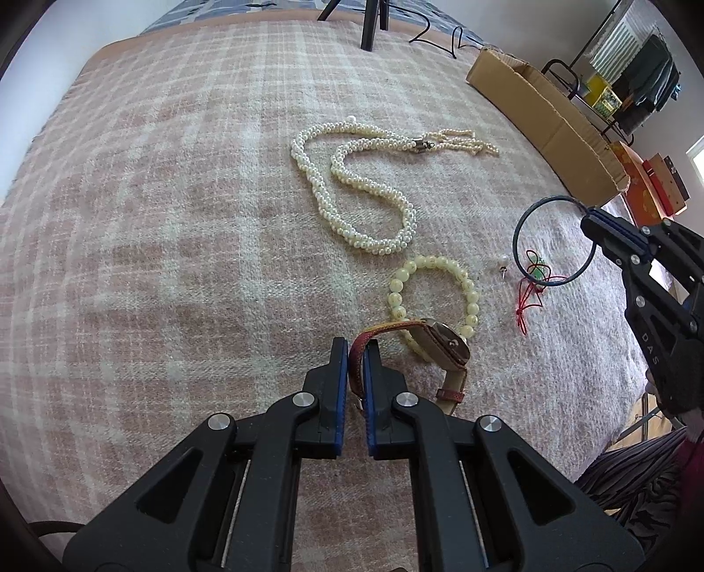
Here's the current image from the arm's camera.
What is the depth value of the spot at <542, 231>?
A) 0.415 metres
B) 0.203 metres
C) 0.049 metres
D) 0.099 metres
B)
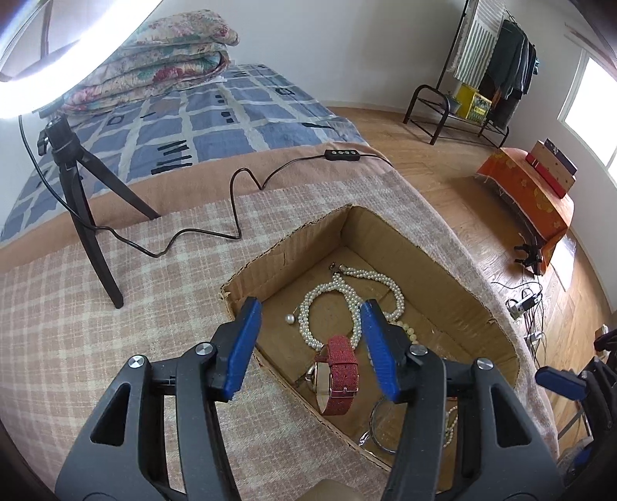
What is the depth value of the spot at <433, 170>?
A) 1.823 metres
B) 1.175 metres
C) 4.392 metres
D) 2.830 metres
B)
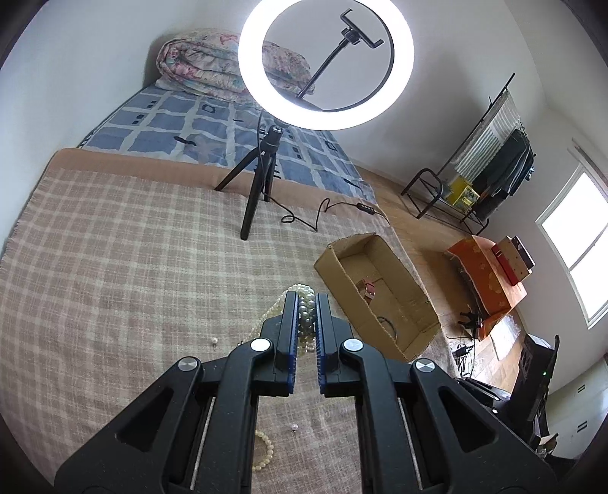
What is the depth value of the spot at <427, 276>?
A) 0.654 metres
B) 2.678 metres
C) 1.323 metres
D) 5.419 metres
C)
